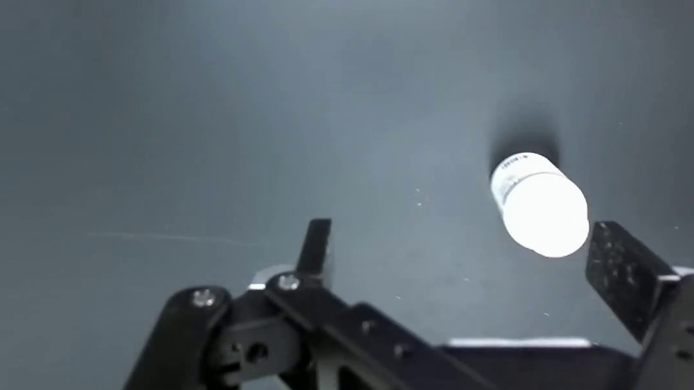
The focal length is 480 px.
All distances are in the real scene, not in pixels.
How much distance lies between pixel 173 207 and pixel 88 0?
0.611 ft

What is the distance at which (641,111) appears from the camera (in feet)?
1.207

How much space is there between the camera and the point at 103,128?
434mm

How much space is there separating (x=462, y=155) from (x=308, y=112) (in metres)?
0.136

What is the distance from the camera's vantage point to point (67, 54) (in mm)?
418

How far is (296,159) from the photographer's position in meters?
0.420

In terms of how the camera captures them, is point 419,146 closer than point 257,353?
No

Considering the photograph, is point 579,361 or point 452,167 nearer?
point 579,361

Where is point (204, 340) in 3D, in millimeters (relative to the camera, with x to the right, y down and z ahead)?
(-28, 29, 96)

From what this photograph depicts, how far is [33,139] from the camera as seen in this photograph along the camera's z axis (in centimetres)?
44.7

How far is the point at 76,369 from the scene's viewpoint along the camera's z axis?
1.742ft

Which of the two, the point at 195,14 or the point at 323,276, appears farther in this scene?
the point at 195,14

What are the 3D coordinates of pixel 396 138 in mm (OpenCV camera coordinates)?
(42, -48, 402)

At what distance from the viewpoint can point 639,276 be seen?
12.6 centimetres

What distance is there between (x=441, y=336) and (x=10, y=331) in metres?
0.447

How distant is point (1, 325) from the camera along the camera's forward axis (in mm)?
524

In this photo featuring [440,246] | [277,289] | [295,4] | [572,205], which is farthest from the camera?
[440,246]

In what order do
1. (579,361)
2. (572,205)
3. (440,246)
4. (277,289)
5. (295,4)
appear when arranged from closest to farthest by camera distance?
(579,361) → (277,289) → (572,205) → (295,4) → (440,246)

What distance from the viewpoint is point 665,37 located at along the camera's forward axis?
0.348m

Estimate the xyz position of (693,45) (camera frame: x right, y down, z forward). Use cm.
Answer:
(26.5, -11.5, 34.7)

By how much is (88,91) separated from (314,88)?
199 mm

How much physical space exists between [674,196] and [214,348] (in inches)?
16.47

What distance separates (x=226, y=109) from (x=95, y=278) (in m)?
0.225
